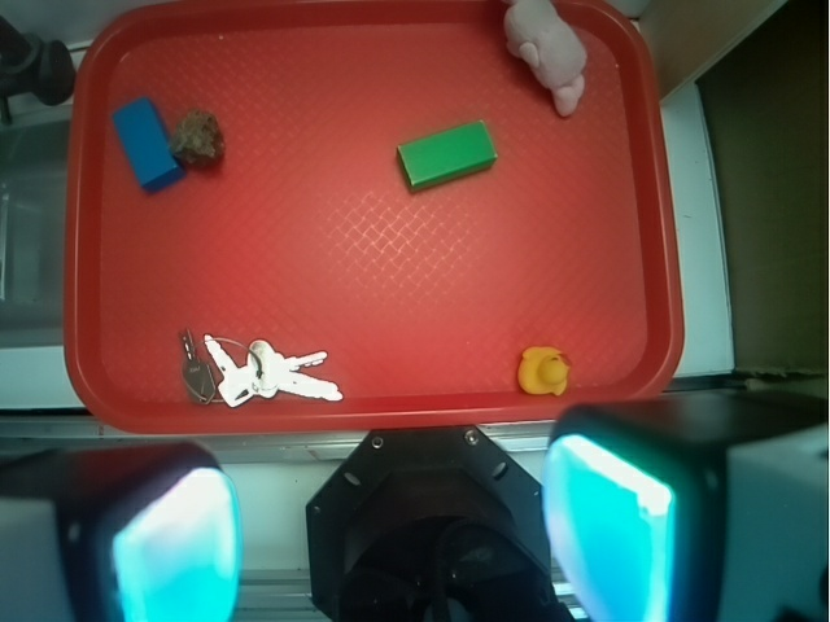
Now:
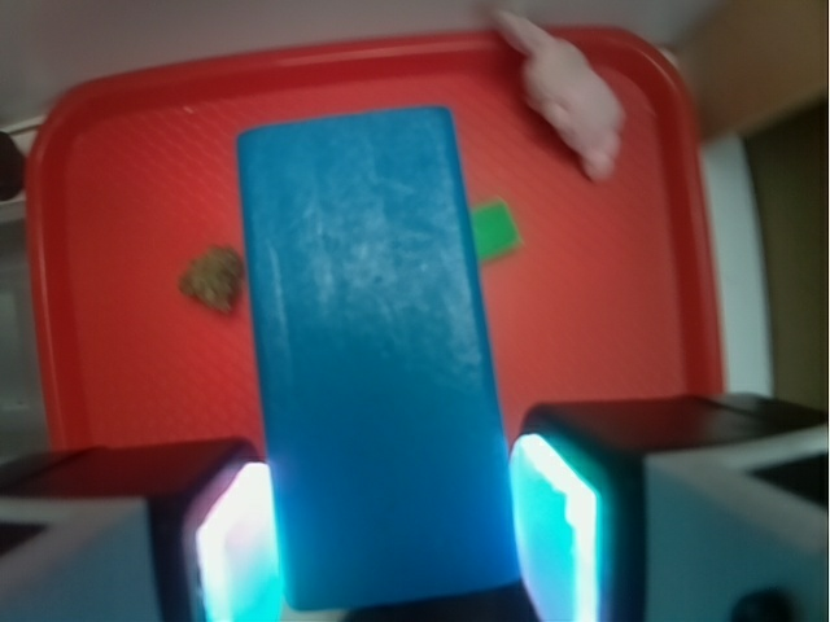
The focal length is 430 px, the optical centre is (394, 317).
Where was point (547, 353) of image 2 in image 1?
[517, 262]
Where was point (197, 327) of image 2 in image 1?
[208, 215]
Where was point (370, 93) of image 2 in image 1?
[375, 34]
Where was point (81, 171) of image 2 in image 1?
[123, 81]
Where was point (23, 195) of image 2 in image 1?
[72, 99]
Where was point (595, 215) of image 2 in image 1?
[565, 147]
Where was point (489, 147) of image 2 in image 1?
[474, 83]
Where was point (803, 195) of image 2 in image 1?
[749, 132]
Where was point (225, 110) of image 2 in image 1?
[251, 40]
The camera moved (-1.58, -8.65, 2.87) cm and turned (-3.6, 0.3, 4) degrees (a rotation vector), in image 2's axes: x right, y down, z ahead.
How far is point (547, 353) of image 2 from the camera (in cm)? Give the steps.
Match in image 1: (517, 262)
Lens distortion: small
Corrected for the turn = (517, 262) rotated by (3.6, -0.3, -4) degrees = (511, 226)
Parallax in y = 226 - 353 = -127 px
Pixels from centre = 226 - 317 = -91 px
Depth = (focal length · move down - pixels from centre · move ahead) / parallax = (430 · (-8.65) - (-91) · 2.87) / (-127) = (-3719.5 - (-261.17)) / (-127) = -3458.33 / (-127) = 27.2 cm
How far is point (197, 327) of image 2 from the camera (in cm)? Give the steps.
Match in image 1: (208, 215)
Lens distortion: small
Corrected for the turn = (208, 215) rotated by (3.6, -0.3, -4) degrees = (195, 199)
Parallax in y = 199 - 327 = -128 px
Pixels from centre = 199 - 317 = -118 px
Depth = (focal length · move down - pixels from centre · move ahead) / parallax = (430 · (-8.65) - (-118) · 2.87) / (-128) = (-3719.5 - (-338.66)) / (-128) = -3380.84 / (-128) = 26.4 cm
